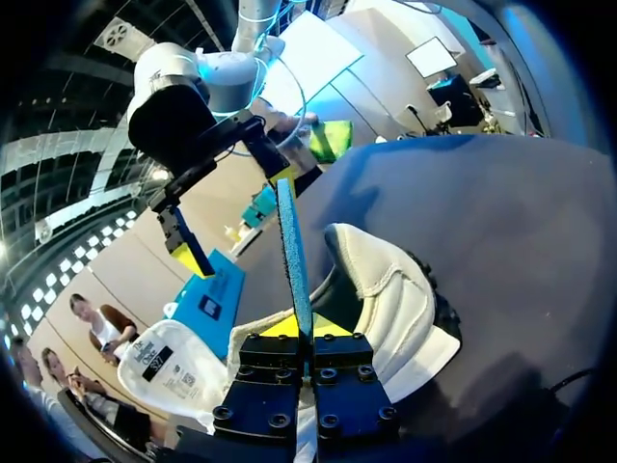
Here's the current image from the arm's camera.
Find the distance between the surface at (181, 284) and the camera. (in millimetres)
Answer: 2105
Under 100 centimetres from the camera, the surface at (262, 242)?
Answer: yes
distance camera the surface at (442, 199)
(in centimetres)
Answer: 22.7
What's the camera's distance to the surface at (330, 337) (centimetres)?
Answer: 8.5
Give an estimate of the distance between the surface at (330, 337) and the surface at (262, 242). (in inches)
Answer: 29.5
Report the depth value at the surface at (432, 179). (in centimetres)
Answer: 27.0
